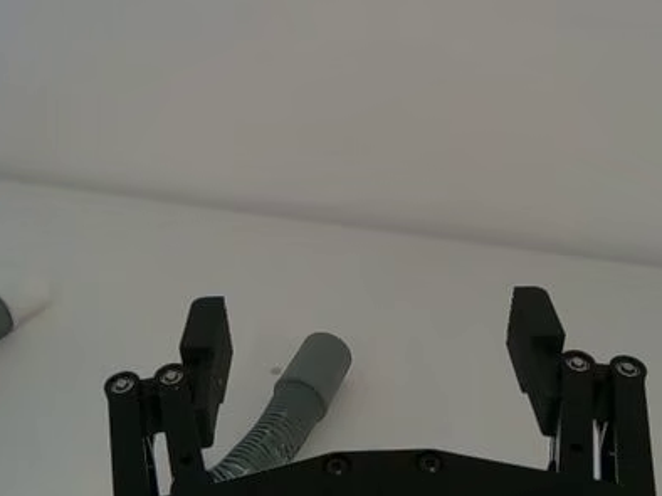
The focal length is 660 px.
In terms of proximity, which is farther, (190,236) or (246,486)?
(190,236)

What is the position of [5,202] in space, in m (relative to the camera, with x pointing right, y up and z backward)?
(-0.248, 0.035, -0.505)

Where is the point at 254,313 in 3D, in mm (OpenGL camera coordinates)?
(-46, -39, -401)

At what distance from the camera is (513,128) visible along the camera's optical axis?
42.6 cm

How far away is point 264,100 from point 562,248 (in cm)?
23.4

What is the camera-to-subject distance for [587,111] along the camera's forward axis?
16.05 inches

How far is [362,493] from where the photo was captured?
0.364 ft

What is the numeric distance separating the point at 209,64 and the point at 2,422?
10.25 inches

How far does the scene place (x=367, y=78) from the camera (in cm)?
43.4

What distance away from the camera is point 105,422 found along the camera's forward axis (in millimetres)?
330

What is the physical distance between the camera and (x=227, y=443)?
32.1cm

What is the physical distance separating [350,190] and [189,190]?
0.130 meters

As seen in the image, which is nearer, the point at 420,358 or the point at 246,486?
the point at 246,486

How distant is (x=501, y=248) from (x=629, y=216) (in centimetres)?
8.7

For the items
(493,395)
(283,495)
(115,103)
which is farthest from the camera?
(115,103)

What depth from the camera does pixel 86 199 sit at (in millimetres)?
506

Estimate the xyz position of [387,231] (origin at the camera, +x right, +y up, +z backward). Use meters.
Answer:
(0.041, 0.013, -0.481)

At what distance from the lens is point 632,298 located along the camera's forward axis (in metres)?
0.417

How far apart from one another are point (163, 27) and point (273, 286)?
0.633ft

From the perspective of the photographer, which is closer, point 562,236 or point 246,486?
point 246,486

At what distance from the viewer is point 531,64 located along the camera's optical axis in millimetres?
400

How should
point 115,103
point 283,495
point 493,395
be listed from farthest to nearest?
point 115,103
point 493,395
point 283,495

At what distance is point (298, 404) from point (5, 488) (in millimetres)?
135
